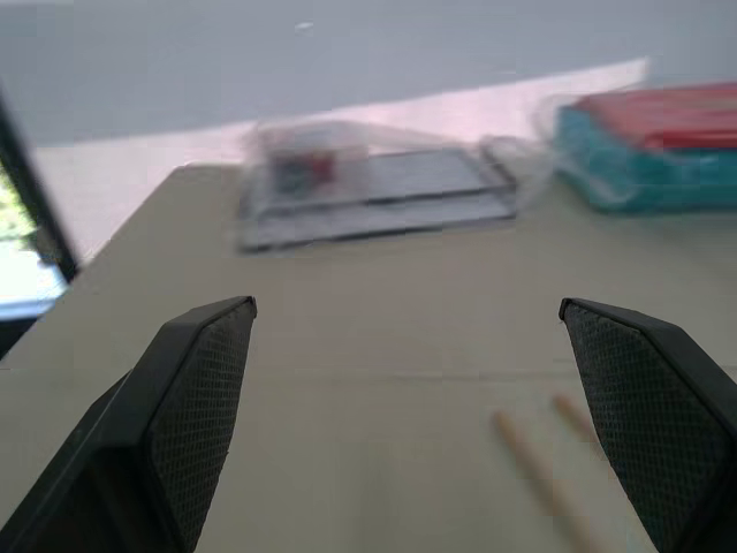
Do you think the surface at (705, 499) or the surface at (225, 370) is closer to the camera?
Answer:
The surface at (705, 499).
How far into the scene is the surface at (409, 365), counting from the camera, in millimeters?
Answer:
About 308 mm.
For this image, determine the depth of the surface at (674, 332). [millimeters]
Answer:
About 73 mm.
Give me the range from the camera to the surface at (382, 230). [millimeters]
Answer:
About 454 mm.
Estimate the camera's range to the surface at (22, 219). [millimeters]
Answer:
About 863 mm.
